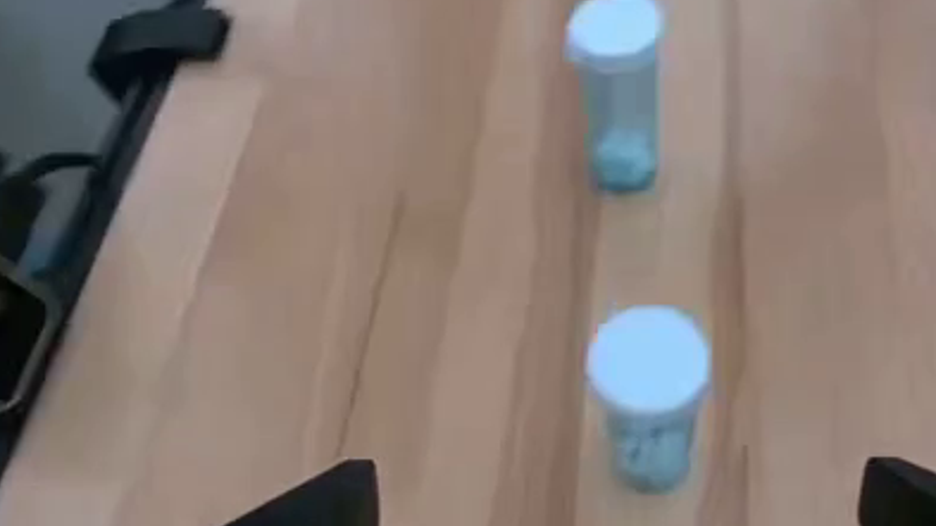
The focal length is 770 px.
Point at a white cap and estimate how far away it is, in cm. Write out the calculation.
Location: (618, 20)
Edges: (568, 32), (660, 32)
Apparent size = 660 − 568 = 92 px
Actual size ≈ 2.6 cm
Depth = focal length × actual size / apparent size = 770 × 2.6 / 92 = 21.8 cm
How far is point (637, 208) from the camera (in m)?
0.26
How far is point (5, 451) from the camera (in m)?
0.25
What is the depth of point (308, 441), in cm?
23.6
